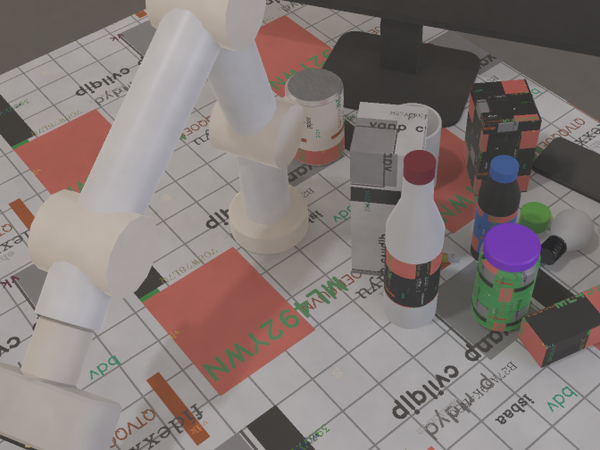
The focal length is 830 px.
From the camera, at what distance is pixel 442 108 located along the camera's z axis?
1.149m

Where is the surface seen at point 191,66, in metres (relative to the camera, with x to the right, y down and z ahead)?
(-0.092, -0.135, 0.706)

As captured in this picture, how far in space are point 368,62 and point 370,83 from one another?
0.048m

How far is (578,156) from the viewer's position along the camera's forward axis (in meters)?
1.073

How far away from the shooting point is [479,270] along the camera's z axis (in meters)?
0.863

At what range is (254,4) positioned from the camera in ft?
2.398

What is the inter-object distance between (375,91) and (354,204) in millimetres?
342

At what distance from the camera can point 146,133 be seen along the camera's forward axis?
696 millimetres

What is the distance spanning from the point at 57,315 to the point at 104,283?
46 mm

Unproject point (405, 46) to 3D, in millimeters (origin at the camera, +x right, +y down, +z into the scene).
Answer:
(150, -252, 1171)

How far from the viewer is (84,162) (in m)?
1.131

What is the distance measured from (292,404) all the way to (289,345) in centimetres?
7.2

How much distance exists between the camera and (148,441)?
849mm

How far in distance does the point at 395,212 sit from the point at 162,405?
31.8 centimetres

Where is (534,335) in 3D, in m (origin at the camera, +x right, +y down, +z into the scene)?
(0.246, 0.116, 0.865)

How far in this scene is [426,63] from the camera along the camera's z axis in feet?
3.990

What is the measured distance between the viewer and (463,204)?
1040 millimetres
